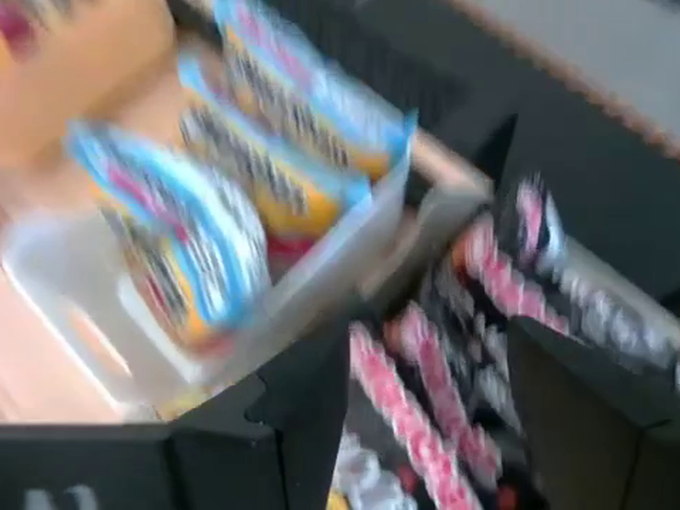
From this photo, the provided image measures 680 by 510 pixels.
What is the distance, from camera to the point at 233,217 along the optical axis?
22.0 cm

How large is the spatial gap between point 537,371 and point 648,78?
1.514 meters

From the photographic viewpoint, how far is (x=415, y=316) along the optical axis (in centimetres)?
20.4

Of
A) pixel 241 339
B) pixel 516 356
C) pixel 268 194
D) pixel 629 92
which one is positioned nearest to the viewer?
pixel 516 356

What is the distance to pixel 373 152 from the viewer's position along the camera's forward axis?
22.1 cm

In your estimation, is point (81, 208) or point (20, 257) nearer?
point (20, 257)

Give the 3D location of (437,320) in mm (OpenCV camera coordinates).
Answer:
(44, 29, 201)

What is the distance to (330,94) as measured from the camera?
0.230 m

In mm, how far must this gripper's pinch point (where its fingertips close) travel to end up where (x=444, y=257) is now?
113

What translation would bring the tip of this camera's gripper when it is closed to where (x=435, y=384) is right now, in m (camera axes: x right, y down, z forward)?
(0.018, 0.035, 0.082)

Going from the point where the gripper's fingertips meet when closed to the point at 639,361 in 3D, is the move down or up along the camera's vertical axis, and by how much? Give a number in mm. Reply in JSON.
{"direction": "down", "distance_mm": 24}

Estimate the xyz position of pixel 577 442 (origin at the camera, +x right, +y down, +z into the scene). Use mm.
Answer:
(38, 30, 70)

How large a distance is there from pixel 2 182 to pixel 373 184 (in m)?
0.317

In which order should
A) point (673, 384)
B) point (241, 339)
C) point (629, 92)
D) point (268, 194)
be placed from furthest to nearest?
point (629, 92) → point (268, 194) → point (241, 339) → point (673, 384)

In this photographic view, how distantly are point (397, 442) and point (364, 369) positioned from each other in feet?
0.102

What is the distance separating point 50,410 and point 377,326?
0.769ft

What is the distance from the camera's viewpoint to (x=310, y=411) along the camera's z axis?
0.072m

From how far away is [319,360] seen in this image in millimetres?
80

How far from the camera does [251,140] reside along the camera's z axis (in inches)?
9.92

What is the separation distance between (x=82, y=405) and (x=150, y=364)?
0.157 feet

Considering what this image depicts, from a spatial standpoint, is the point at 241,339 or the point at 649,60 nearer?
the point at 241,339

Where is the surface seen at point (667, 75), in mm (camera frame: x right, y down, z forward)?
(937, -514, 1211)

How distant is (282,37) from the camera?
248 millimetres

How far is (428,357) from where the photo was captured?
0.193 meters

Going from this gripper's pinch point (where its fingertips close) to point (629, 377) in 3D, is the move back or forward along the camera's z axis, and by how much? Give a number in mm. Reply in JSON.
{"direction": "back", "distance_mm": 39}

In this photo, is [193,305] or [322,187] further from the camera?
[322,187]

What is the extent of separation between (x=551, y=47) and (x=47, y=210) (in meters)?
1.417
